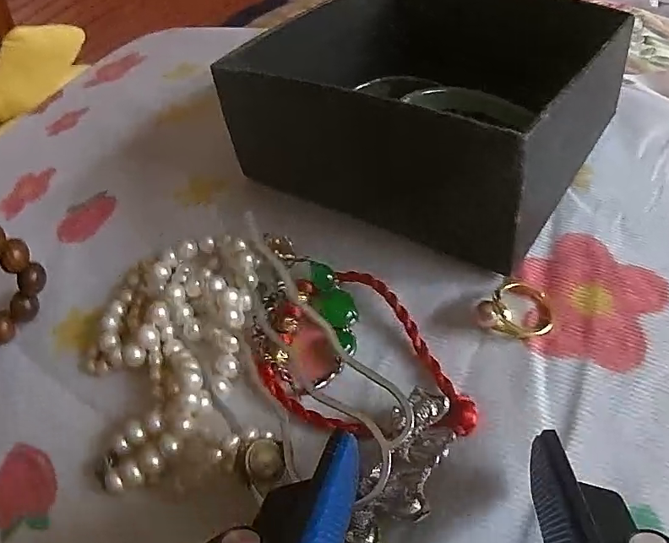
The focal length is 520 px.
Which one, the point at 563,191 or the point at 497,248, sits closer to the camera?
the point at 497,248

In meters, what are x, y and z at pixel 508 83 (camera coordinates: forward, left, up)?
(0.234, -0.081, 0.094)

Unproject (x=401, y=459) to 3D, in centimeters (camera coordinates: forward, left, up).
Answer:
(13.1, -1.7, -5.0)

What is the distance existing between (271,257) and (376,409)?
69 millimetres

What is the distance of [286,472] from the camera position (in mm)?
135

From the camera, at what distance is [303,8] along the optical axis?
104.4cm

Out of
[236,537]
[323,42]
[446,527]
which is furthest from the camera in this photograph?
[323,42]

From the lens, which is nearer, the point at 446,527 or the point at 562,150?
the point at 446,527

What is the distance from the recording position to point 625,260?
16.2cm

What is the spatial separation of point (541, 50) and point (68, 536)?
270 mm

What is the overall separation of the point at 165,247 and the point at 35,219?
0.349 ft

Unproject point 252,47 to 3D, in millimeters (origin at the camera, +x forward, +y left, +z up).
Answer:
(200, 37, 91)

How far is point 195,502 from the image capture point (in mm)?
134

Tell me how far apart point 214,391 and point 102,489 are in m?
0.049

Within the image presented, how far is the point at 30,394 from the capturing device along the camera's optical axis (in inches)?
6.77

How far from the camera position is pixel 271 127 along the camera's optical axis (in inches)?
7.48

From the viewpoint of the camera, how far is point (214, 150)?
25.3cm

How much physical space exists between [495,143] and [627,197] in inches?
3.60

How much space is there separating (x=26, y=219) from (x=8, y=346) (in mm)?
92

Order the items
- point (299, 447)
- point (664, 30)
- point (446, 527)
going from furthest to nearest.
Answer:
point (664, 30) > point (299, 447) > point (446, 527)

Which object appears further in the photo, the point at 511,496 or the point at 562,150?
the point at 562,150

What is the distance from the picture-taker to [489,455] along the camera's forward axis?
127mm

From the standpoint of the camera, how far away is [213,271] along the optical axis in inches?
7.10
